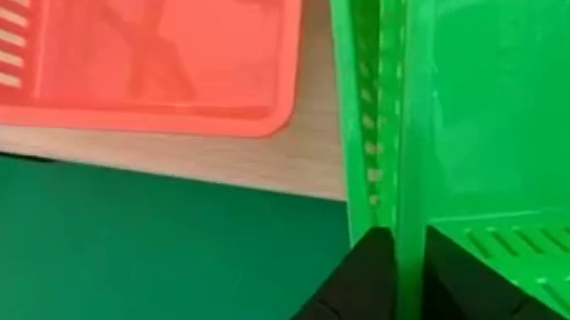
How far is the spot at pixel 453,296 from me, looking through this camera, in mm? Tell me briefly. Depth: 74 millimeters.
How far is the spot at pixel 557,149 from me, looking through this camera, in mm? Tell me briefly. Depth: 178 millimeters.
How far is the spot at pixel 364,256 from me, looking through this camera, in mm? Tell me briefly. Depth: 89 millimeters.
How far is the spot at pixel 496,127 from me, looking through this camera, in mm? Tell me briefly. Depth: 175 millimeters.
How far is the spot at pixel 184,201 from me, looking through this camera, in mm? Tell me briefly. Depth: 239 millimeters.
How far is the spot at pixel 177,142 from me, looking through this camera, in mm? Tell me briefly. Depth: 195 millimeters.
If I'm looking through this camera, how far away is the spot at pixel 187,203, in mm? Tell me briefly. Its depth is about 239 millimeters.
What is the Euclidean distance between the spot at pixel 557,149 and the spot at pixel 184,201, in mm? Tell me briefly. It comes to 146 millimeters.
